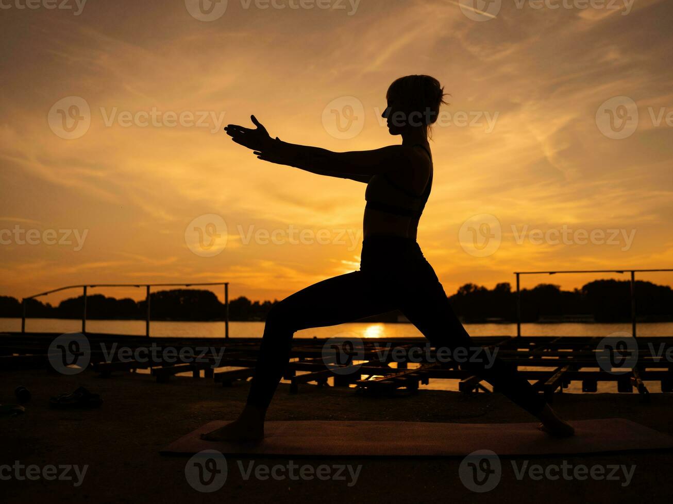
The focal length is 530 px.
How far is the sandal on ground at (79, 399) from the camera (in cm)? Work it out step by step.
Edges: (49, 401), (102, 400)
Physical span ≈ 37.7 cm
Apparent span = sqrt((102 - 49)^2 + (401 - 400)^2) = 53 px
Depth = focal length * physical span / apparent span = 530 * 37.7 / 53 = 377.0 cm
